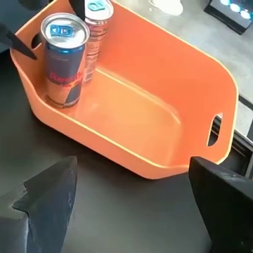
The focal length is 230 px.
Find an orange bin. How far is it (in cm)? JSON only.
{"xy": [164, 127], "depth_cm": 40.3}
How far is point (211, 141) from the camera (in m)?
0.404
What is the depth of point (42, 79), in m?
0.355
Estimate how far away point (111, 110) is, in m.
0.388
